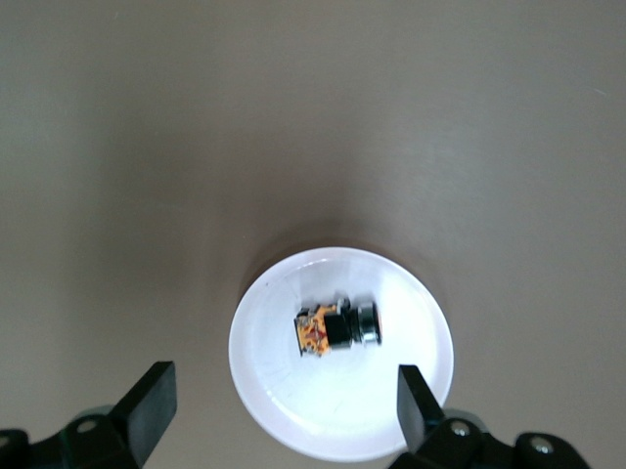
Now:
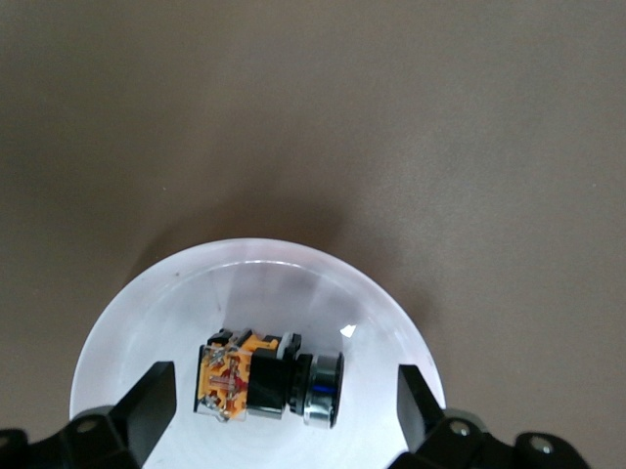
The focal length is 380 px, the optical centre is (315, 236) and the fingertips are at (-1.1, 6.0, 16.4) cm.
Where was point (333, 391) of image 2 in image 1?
[374, 323]
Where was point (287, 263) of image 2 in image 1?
[328, 259]
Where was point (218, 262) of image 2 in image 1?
[288, 270]
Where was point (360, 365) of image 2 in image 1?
[388, 305]
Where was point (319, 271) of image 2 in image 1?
[348, 258]
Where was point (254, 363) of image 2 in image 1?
[326, 320]
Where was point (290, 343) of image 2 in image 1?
[343, 304]
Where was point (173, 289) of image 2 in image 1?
[267, 293]
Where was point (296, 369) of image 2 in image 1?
[351, 318]
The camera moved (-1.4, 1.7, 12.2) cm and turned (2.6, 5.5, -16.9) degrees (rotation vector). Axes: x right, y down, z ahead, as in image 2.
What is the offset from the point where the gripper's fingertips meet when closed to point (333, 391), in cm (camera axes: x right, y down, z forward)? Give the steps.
In image 1: (374, 323)
Lens distortion: small
Corrected for the turn = (374, 323) rotated by (-2.6, -5.5, 16.9) degrees = (308, 349)
Shift in y = 349 - 391 = -42 px
Pixels from centre = 349 - 236 = 113 px
Depth = (focal length × move down - pixels from centre × move ahead) / shift = (380 × 1.7 - 113 × 12.2) / (-42) = (646 - 1378.6) / (-42) = -732.6 / (-42) = 17.4 cm
Right of the camera = (x - centre x) × depth / focal length = (333 - 315) × 17.4 / 380 = 0.8 cm
Down from the camera = (y - centre y) × depth / focal length = (391 - 236) × 17.4 / 380 = 7.1 cm
From the fingertips = (right, down, depth) - fingertips = (0.8, 7.1, 17.4) - (-1.1, 6.0, 16.4) = (1.9, 1.1, 1.0) cm
Between the fingers? maybe
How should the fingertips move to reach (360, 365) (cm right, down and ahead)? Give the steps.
In image 1: (388, 305)
Lens distortion: small
Corrected for the turn = (388, 305) rotated by (-2.6, -5.5, 16.9) degrees = (326, 335)
Shift in x = 326 - 360 = -34 px
Pixels from centre = 326 - 315 = 11 px
Depth = (focal length × move right - pixels from centre × move ahead) / shift = (380 × (-1.4) - 11 × 12.2) / (-34) = (-532 - 134.2) / (-34) = -666.2 / (-34) = 19.6 cm
Right of the camera = (x - centre x) × depth / focal length = (360 - 315) × 19.6 / 380 = 2.3 cm
Down from the camera = (y - centre y) × depth / focal length = (365 - 236) × 19.6 / 380 = 6.7 cm
From the fingertips = (right, down, depth) - fingertips = (2.3, 6.7, 19.6) - (-1.1, 6.0, 16.4) = (3.4, 0.7, 3.2) cm
Between the fingers? no
